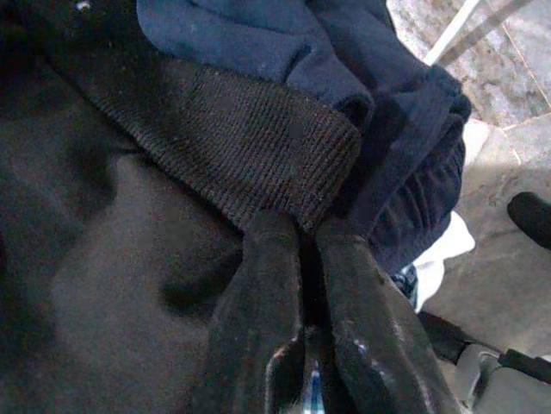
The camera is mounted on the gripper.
**Question:** how far is it pixel 493,213 to the ribbed hem at pixel 250,146
Use centimetres. A rough figure will do. Say it as you would aloud.
**Answer:** Seventy centimetres

**Question:** I'm wondering how far pixel 109,47 is from pixel 169,300. Use centimetres. A rough figure will do. Say it as you would aloud.
**Answer:** Eleven centimetres

**Question:** Who is nearer to the camera, the ribbed hem at pixel 250,146 or pixel 109,47?
**Answer:** The ribbed hem at pixel 250,146

**Question:** Pixel 517,355 vs pixel 493,213: is the first one farther from the camera?
**Answer:** No

**Question:** How much extra depth does pixel 159,178 have over pixel 169,300? Use centimetres. A rough figure will do. Say it as you would aloud.
**Answer:** Two centimetres

**Question:** Find the distance between pixel 416,105 and the camera. Use centimetres. A rough figure will do. Say it as you would aloud.
**Answer:** Twelve centimetres

**Question:** What is the depth value of pixel 116,325? Use centimetres. A rough figure will do. Say it as you would aloud.
**Answer:** Ten centimetres

**Question:** How far are pixel 159,178 and pixel 517,355 from each other? Use centimetres. A rough figure will do. Say it as you would aloud.
**Answer:** Forty-one centimetres

